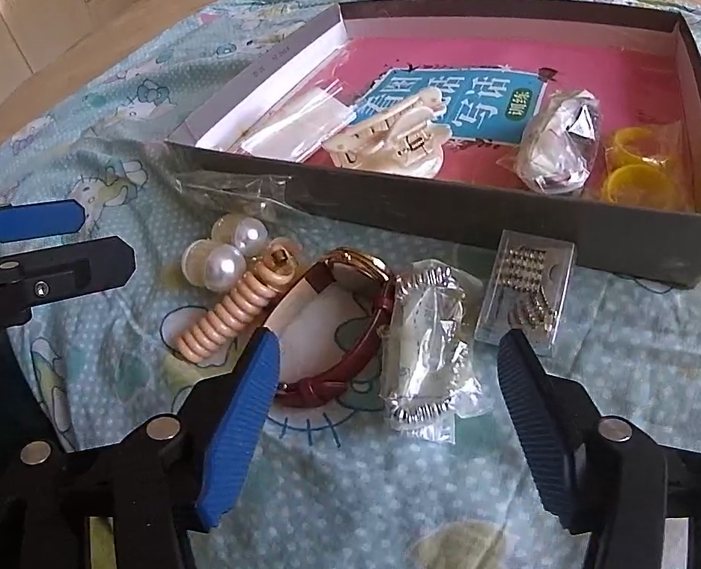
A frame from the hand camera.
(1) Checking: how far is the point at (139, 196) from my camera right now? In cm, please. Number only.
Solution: 31.0
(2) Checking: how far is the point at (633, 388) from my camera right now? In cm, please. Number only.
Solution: 14.5
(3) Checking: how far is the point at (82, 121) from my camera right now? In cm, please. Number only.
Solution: 46.3
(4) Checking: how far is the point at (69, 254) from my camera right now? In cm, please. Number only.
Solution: 13.8
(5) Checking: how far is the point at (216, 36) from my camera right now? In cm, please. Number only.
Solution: 50.7
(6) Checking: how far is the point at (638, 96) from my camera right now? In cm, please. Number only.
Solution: 23.1
